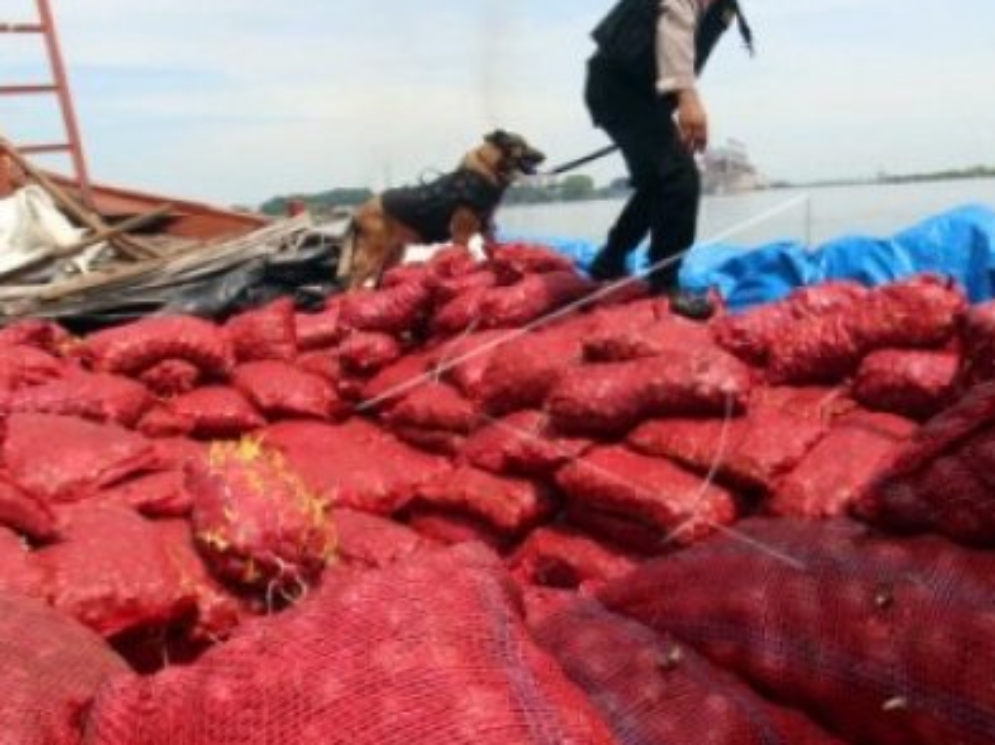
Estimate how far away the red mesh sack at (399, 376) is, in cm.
437.9
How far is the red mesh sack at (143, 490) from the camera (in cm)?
316.4
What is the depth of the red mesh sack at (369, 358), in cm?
458.2
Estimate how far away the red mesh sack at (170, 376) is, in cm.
442.2
